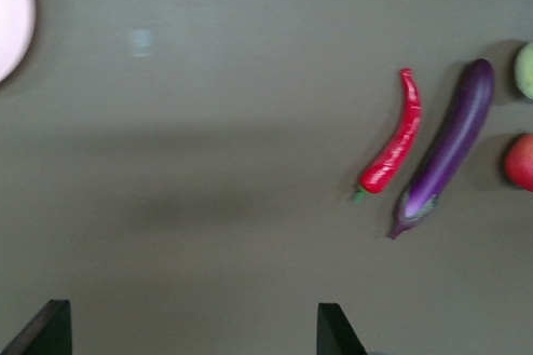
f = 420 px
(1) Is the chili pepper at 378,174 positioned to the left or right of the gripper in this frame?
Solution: right
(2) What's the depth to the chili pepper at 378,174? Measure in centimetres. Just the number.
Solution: 52.1
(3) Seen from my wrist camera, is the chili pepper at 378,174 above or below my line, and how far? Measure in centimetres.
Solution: up by 0.4
